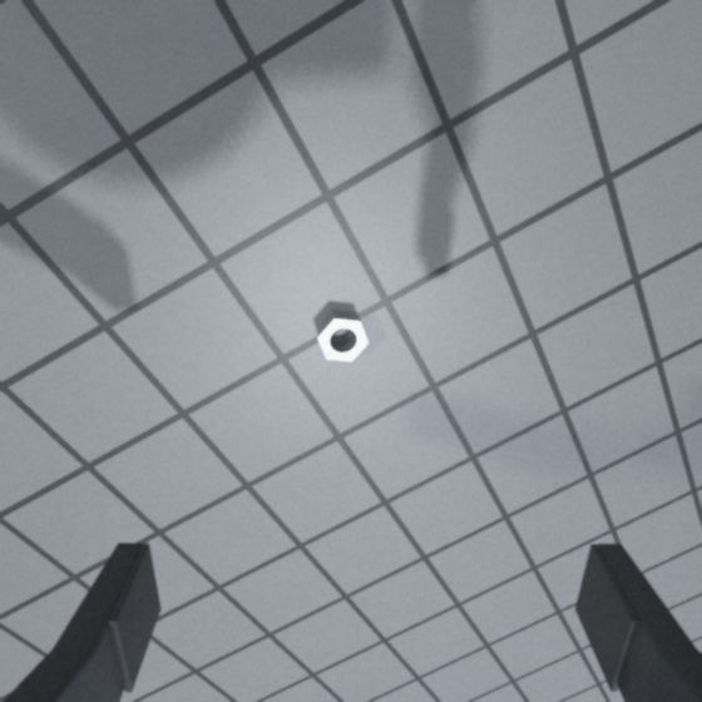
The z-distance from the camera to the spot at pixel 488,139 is 15.0 centimeters.
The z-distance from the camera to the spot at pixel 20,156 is 13.4 centimeters.
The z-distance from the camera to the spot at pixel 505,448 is 20.3 centimeters.
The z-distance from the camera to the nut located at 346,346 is 16.9 centimeters.
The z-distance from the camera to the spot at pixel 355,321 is 16.1 centimeters.
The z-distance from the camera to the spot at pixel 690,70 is 14.9 centimeters.
